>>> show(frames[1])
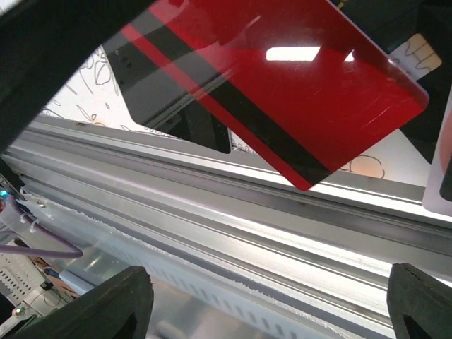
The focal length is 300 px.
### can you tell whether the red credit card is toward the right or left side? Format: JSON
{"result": "right"}

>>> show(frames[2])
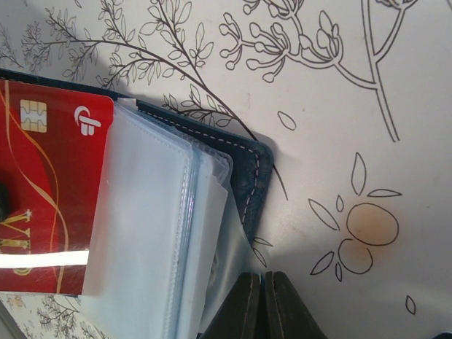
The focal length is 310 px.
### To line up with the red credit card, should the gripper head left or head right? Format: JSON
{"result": "left"}

